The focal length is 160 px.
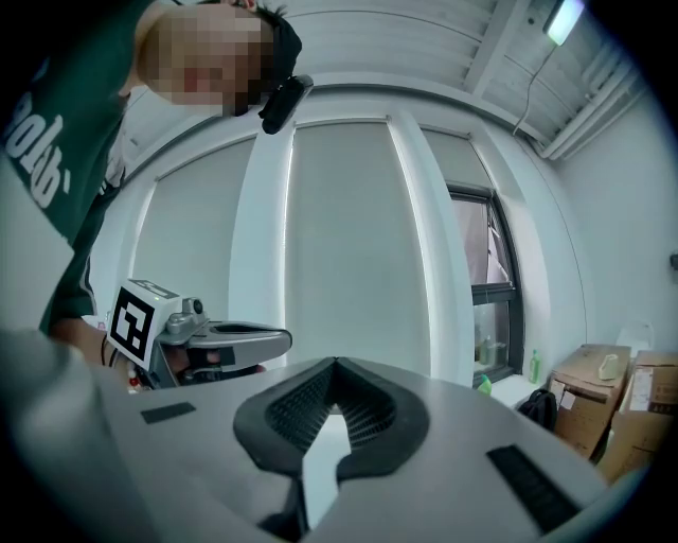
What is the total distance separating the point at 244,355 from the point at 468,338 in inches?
30.03

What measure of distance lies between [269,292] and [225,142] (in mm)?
1384

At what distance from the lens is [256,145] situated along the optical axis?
79.2cm

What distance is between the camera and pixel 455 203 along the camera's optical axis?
107.1cm

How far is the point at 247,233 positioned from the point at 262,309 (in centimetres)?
36.8

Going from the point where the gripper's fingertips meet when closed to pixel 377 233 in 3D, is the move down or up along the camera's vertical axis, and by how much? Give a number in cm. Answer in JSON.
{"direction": "up", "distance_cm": 27.3}

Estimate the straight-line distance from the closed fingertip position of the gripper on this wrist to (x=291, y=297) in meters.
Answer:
0.715

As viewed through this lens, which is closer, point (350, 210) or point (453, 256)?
point (453, 256)

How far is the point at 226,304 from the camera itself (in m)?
0.766

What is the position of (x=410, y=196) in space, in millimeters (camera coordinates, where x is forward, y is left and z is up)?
(873, -430, 473)

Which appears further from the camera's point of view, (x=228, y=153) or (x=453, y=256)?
(x=228, y=153)

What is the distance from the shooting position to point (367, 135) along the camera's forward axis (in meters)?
0.979

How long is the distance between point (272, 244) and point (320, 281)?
299mm

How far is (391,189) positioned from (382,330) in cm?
81.8

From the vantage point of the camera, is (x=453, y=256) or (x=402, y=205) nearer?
(x=453, y=256)

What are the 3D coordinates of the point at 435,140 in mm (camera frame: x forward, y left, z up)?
(993, -810, 1129)

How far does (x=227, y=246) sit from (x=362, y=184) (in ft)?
2.940

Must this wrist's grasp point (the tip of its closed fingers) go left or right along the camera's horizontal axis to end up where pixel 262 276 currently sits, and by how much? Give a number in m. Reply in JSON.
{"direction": "left", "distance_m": 0.341}

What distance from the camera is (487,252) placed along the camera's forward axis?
101.0 centimetres

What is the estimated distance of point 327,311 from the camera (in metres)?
0.773

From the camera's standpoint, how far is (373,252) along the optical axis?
0.824 meters

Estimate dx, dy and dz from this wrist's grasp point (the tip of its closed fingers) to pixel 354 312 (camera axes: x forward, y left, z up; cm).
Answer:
(66.6, -7.8, -13.5)

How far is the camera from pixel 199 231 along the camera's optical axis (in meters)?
0.840

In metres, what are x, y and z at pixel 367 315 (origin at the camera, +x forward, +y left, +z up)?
(0.768, -0.134, -0.204)

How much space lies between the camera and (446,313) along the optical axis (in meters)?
0.627
